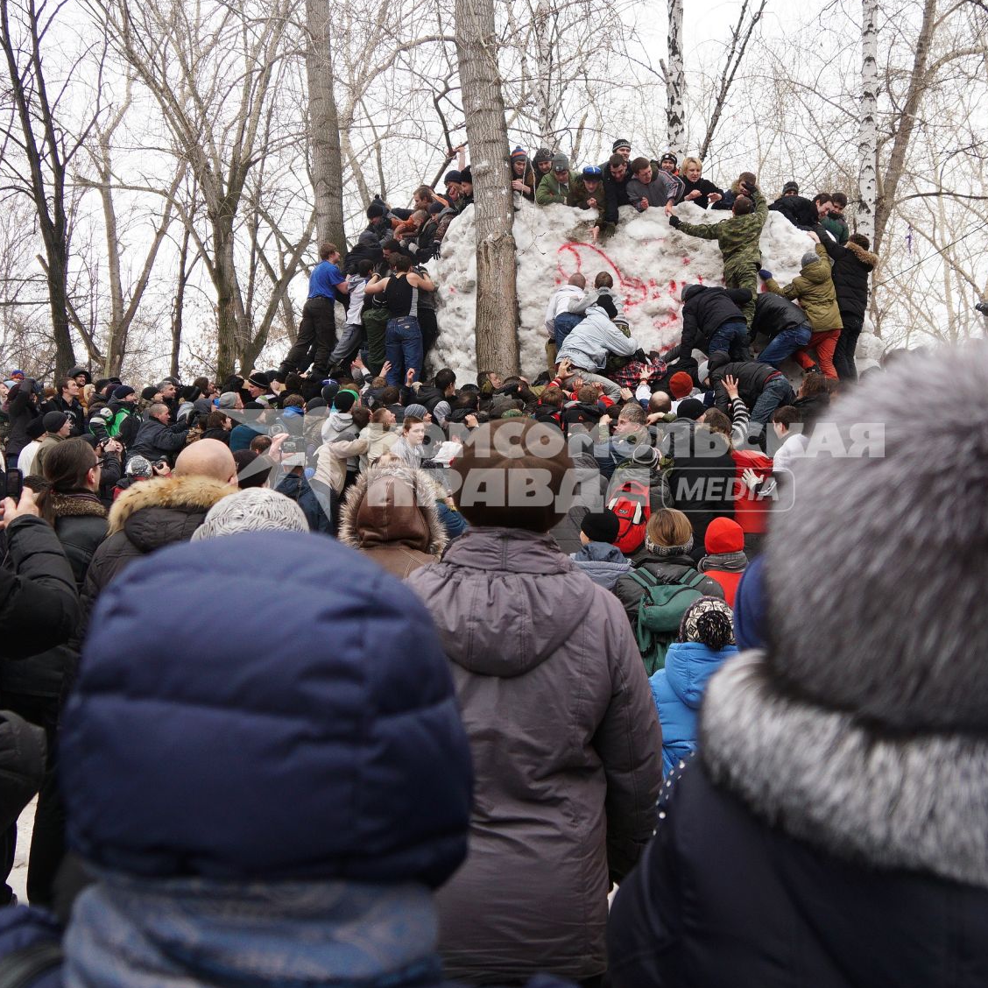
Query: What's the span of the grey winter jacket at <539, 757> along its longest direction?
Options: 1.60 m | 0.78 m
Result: 0.78 m
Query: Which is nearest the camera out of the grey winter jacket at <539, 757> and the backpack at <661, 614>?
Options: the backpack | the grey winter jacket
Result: the grey winter jacket
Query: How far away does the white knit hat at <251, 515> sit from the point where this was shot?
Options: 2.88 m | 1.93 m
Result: 2.88 m
